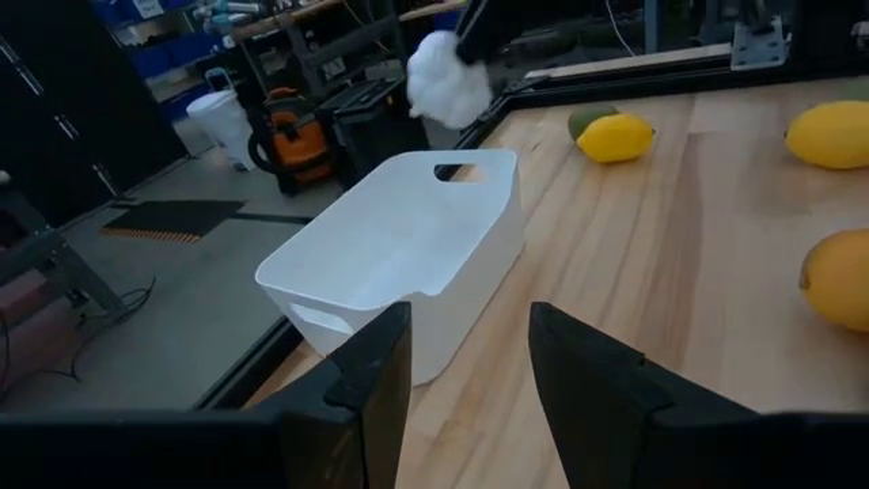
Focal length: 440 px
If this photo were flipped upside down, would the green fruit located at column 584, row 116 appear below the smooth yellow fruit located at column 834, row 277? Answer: Yes.
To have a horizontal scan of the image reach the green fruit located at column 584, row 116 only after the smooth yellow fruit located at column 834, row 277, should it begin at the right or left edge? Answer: Right.
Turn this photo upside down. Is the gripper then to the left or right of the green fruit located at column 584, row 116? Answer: Right.
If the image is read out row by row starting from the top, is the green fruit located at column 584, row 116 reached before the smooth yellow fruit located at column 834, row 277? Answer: Yes.
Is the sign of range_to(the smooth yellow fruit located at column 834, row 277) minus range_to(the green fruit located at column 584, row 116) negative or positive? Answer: Negative.
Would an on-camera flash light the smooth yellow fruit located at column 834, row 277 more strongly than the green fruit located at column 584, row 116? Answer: Yes.
